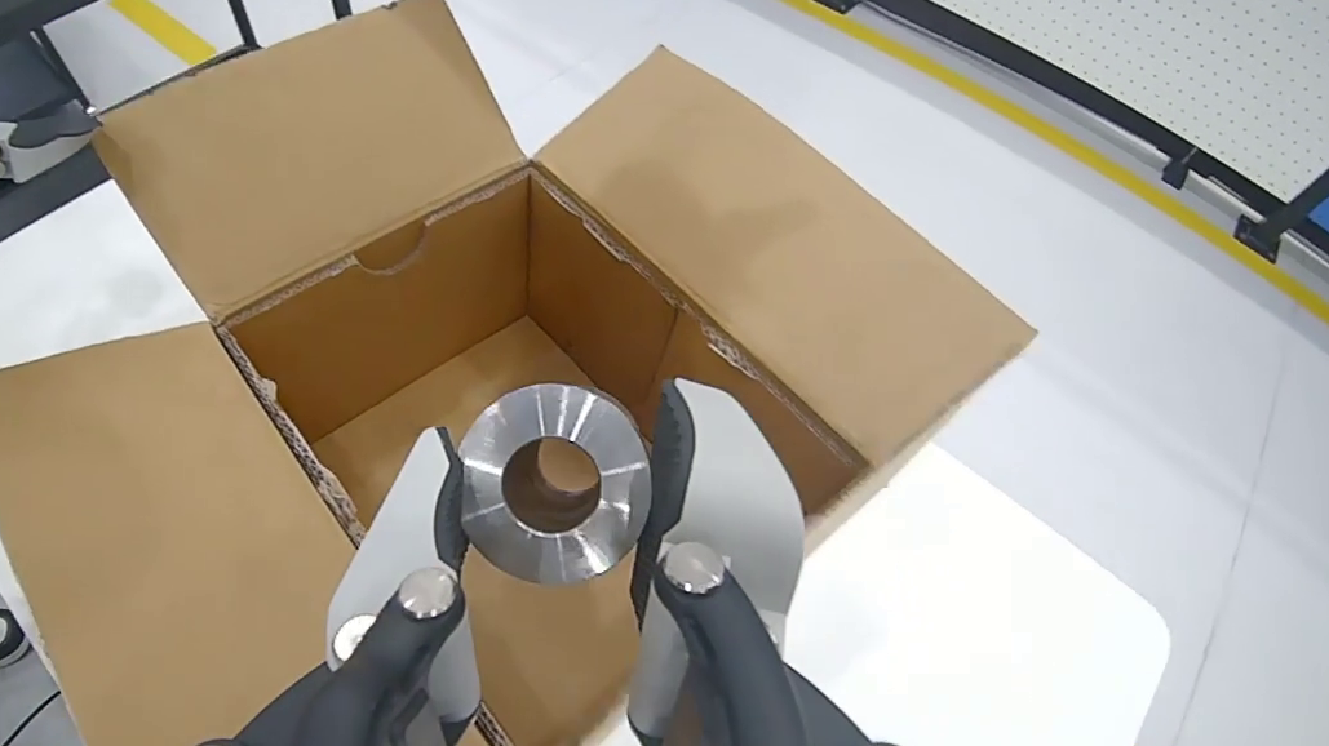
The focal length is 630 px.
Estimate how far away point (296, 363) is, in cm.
41.4
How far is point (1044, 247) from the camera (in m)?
1.570
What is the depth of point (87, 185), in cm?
91.2
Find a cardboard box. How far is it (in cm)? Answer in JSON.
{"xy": [342, 194], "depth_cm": 37.8}
